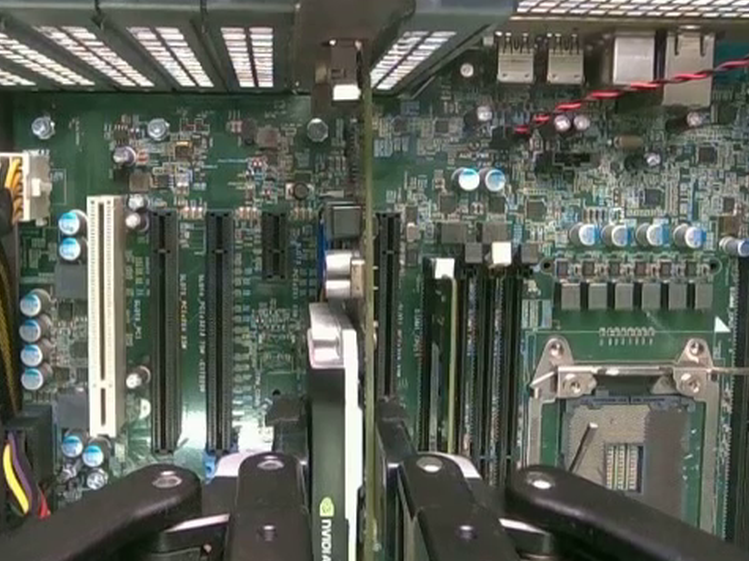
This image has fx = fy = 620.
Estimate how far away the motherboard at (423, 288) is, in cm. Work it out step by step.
True size ≈ 27.7 cm
Opposite edges: (21, 274), (746, 300)
Size in pixels = √((746 − 21)² + (300 − 274)²) = 725 px
Depth = focal length × true size / size in pixels = 620 × 27.7 / 725 = 23.7 cm
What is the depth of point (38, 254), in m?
0.228
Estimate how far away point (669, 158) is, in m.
0.236
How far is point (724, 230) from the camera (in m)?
0.238
